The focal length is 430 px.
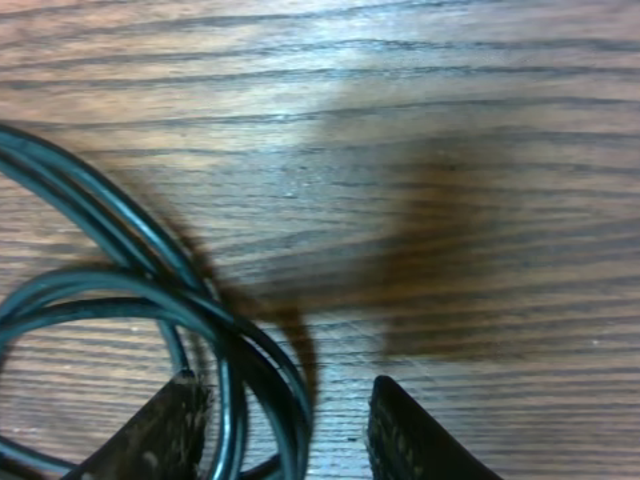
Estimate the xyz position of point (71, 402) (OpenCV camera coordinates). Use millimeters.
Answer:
(-76, 50, 128)

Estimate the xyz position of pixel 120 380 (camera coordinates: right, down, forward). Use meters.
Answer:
(-0.059, 0.041, 0.123)

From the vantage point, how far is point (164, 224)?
0.362 ft

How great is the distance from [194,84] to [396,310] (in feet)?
0.241

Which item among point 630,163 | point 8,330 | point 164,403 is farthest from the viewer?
point 8,330

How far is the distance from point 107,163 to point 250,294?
1.97 inches

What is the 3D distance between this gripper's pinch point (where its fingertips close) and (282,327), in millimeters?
22

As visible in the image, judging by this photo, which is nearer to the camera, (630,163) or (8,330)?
(630,163)

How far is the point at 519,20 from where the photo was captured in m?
0.091

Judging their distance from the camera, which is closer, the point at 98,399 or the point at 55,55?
the point at 55,55

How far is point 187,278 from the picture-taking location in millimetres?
110

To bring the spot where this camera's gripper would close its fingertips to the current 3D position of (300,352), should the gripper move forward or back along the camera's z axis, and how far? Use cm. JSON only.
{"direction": "forward", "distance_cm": 1.9}

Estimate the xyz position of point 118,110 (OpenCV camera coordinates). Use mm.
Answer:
(-51, -32, 105)

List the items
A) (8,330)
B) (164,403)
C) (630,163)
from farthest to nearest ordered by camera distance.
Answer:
(8,330), (630,163), (164,403)

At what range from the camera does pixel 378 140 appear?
0.326 feet

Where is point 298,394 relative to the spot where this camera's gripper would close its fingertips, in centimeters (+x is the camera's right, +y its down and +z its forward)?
(0.0, 0.6, 1.9)

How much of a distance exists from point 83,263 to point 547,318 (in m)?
0.120

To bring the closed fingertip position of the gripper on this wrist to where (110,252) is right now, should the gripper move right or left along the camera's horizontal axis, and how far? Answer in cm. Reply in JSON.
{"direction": "left", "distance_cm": 4.9}

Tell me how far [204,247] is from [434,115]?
2.51 inches

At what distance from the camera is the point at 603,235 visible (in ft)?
0.323

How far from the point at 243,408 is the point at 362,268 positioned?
0.051 metres

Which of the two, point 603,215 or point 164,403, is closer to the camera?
point 164,403

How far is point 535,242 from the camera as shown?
100mm

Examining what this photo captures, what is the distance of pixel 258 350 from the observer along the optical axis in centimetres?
11.3

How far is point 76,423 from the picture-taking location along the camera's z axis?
5.09 inches

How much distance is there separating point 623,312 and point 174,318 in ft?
0.352

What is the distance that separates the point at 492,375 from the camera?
10.9cm
